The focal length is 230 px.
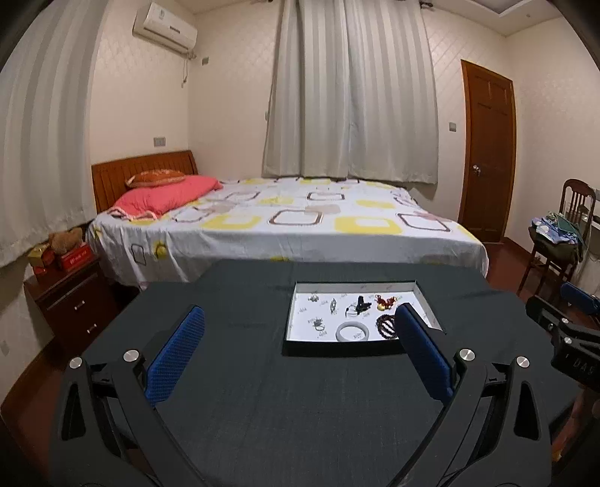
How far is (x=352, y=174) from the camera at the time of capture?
6.641 ft

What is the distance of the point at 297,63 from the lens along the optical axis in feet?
5.526

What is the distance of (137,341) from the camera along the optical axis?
393mm

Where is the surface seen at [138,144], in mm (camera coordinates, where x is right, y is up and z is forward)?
(-1333, 807, 1429)

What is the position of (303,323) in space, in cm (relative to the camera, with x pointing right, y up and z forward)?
(0.8, -17.7, 48.5)

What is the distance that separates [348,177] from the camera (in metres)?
2.046

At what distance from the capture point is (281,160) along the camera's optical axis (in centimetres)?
203.8

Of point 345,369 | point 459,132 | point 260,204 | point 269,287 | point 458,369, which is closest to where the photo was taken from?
point 458,369

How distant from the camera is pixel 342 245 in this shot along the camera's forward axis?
0.791 meters

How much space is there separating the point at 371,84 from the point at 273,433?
2299 mm

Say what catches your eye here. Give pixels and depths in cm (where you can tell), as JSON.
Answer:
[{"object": "bedside cabinet", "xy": [68, 300]}, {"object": "dark red bead string", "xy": [386, 324]}, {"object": "white bangle", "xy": [353, 332]}, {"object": "shallow white-lined tray", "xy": [300, 339]}, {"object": "dark table", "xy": [300, 412], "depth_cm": 28.7}]

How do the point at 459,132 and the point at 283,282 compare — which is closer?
the point at 283,282

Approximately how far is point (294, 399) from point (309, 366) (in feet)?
0.244

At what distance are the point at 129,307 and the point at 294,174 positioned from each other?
1848 mm

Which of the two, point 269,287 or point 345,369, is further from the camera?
point 269,287

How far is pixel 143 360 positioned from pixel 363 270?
709 mm

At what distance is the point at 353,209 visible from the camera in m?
1.104

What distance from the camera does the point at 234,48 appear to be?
5.581ft
